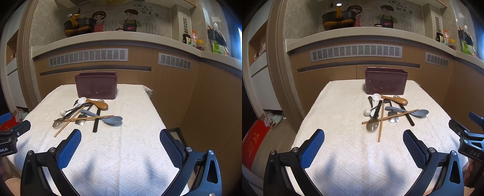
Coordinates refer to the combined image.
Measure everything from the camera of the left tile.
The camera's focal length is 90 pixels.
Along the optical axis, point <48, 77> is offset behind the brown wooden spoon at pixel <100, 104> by 228 millimetres.
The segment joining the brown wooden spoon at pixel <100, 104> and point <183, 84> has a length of 621 millimetres.
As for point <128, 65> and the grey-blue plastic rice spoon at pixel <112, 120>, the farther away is point <128, 65>.
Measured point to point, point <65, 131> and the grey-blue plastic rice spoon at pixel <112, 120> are 145 millimetres apart.
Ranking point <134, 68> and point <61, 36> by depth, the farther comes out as point <61, 36>.
